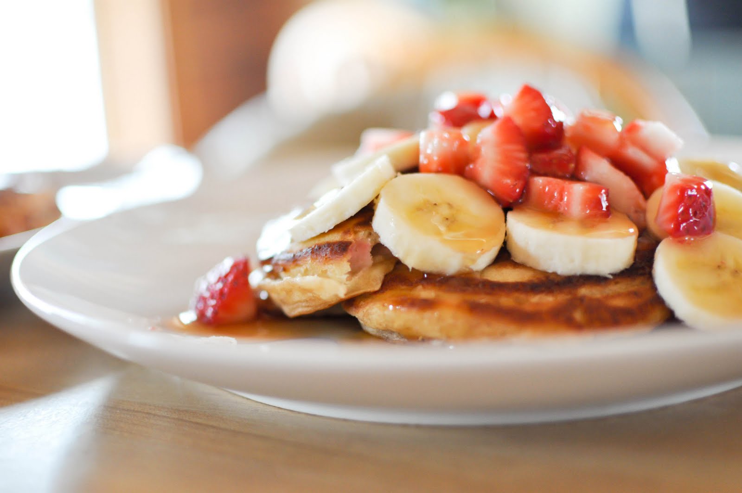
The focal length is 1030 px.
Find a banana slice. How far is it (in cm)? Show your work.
Position in the image: (438, 223)
Edge pixels: (376, 206), (504, 238)
Size in the image = sqrt((504 - 376)^2 + (238 - 206)^2) = 132 px
Actual size: about 3.3 cm
Distance from the camera = focal length * actual size / size in the image = 1030 * 3.3 / 132 = 25.8 cm
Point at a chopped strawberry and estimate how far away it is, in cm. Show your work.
Position in the image: (567, 197)
Edge pixels: (525, 191), (609, 206)
Size in the image = sqrt((609 - 525)^2 + (206 - 191)^2) = 85 px
Actual size: about 2.1 cm
Distance from the camera = focal length * actual size / size in the image = 1030 * 2.1 / 85 = 25.4 cm
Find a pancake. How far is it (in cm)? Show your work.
Position in the image: (510, 303)
Edge pixels: (347, 310), (659, 296)
Size in the image = sqrt((659 - 347)^2 + (310 - 296)^2) = 312 px
Actual size: about 7.6 cm
Distance from the camera = focal length * actual size / size in the image = 1030 * 7.6 / 312 = 25.1 cm
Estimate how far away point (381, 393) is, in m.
0.198
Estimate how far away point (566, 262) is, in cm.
25.3
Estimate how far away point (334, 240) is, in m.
0.267
